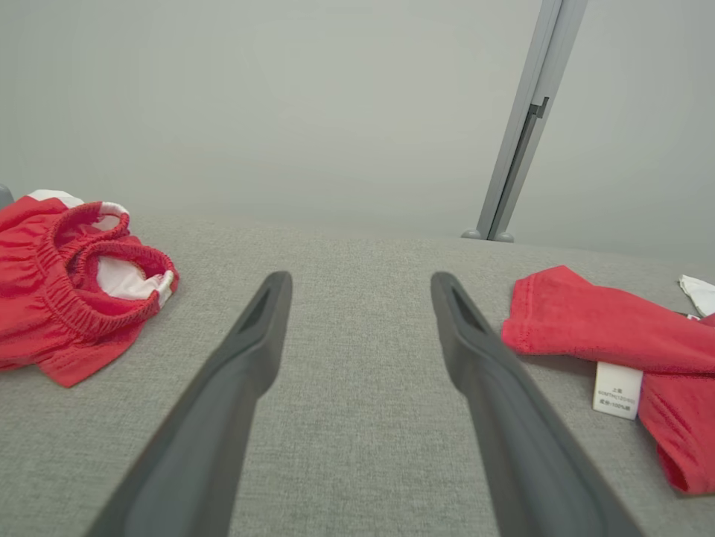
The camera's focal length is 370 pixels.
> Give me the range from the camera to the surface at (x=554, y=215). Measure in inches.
~28.1 in
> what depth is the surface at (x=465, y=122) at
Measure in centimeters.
~62.2 cm
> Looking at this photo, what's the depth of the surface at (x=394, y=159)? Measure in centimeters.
~66.3 cm
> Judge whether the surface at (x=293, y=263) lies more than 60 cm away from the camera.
nope
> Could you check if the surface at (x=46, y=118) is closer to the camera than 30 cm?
nope
